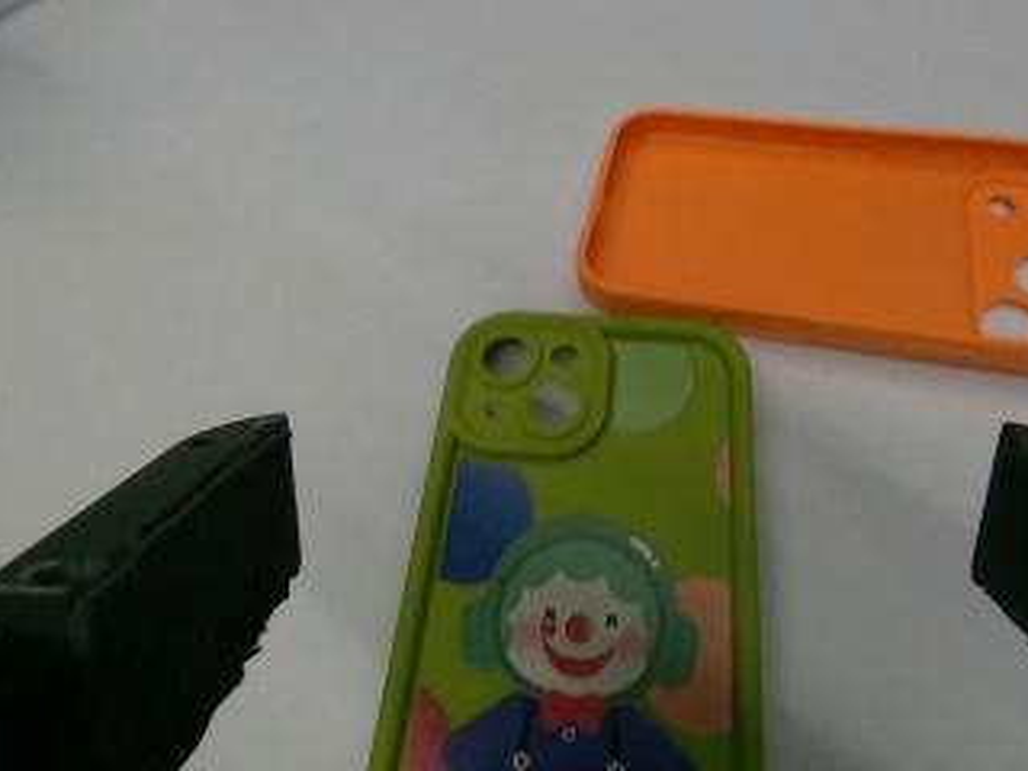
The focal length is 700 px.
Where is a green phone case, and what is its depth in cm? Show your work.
Location: (592, 531)
Opposite edges: (416, 541), (753, 541)
Span in pixels = 753 - 416 = 337 px
True span ~ 7.3 cm
Distance from the camera = focal length * true span / span in pixels = 700 * 7.3 / 337 = 15.2 cm
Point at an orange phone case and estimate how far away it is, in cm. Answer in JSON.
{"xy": [881, 242], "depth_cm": 19.9}
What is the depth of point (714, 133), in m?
0.222
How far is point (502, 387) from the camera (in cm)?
17.2
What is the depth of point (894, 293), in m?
0.190
